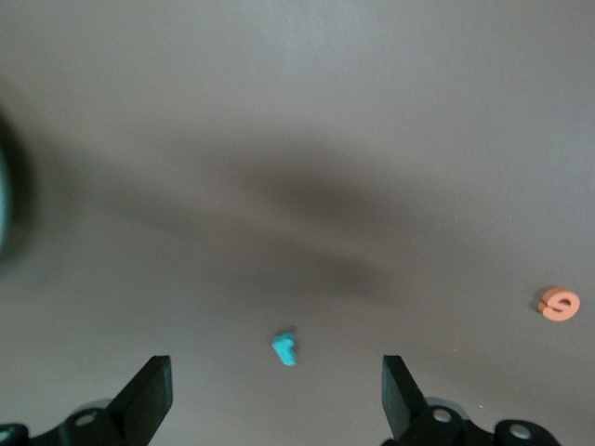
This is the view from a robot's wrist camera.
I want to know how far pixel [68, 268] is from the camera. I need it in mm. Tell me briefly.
Pixel [68, 268] is at a depth of 275 millimeters.

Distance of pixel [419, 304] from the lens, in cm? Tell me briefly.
Pixel [419, 304] appears at a camera distance of 28.0 centimeters.

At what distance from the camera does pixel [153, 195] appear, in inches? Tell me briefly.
From the lens, pixel [153, 195] is about 10.0 inches away.

